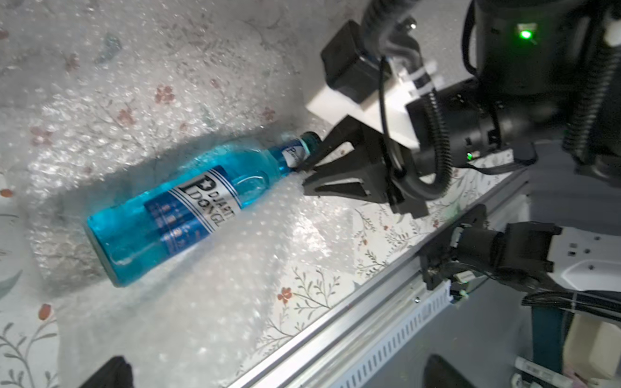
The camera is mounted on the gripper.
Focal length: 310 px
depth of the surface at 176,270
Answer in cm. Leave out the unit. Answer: 27.0
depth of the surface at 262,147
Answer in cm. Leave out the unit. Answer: 31.7
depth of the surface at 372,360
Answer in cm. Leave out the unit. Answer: 45.4
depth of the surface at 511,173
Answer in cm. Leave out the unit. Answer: 70.0
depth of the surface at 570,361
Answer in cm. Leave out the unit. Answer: 77.5
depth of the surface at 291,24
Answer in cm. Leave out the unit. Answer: 32.9
